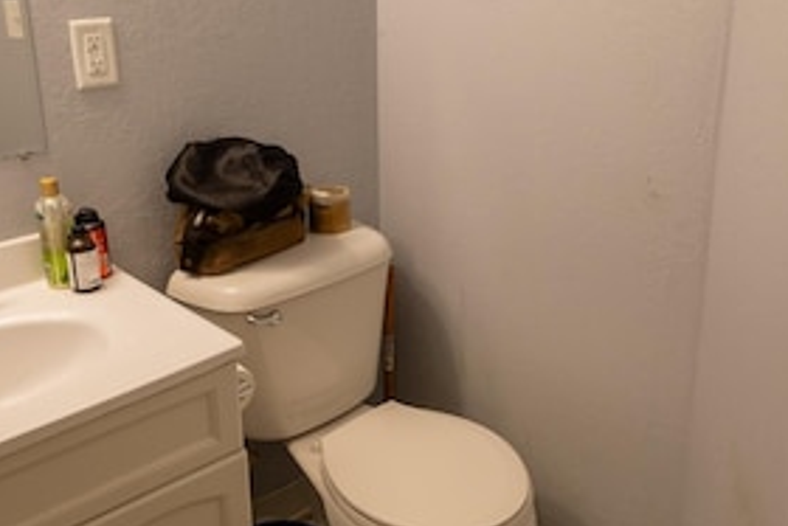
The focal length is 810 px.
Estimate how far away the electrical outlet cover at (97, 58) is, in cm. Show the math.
Edges: (90, 17), (98, 89)
Actual span: about 13.1 cm
Apparent span = sqrt((98 - 90)^2 + (89 - 17)^2) = 72 px
Depth = focal length * actual span / apparent span = 810 * 13.1 / 72 = 147.4 cm
